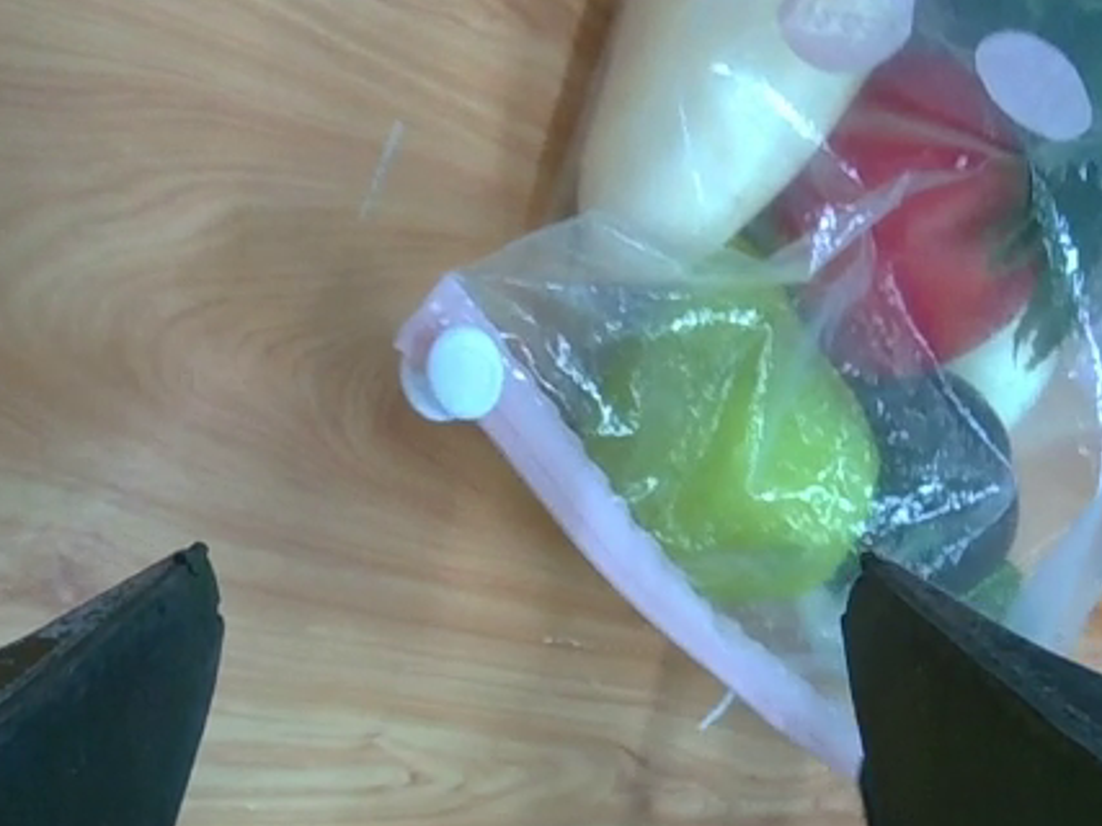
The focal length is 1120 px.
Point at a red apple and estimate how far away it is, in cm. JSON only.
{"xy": [904, 202], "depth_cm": 24.6}
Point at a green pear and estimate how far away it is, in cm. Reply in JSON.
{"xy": [729, 429], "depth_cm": 23.2}
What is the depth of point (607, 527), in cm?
21.6
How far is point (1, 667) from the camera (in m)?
0.100
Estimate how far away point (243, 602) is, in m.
0.229
